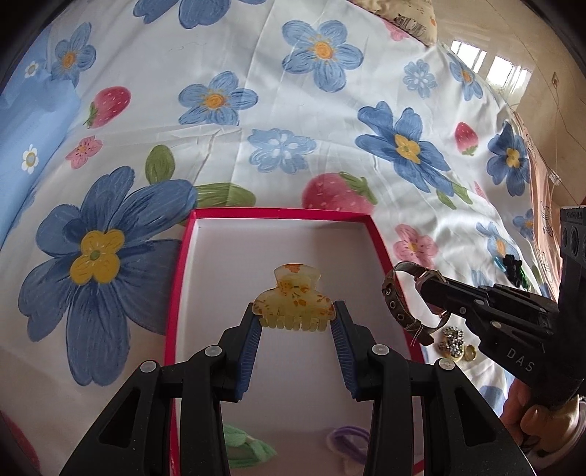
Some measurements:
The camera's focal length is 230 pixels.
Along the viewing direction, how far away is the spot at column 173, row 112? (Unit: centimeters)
Around 30.7 cm.
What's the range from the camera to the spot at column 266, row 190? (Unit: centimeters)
Somewhere near 31.0 cm.
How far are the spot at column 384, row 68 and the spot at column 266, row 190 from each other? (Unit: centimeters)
That's roughly 40.8 cm.
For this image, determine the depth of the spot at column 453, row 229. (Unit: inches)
Looks like 13.2 in.
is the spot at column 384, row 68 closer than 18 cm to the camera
Nope.
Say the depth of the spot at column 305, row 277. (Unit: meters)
0.126 m from the camera.
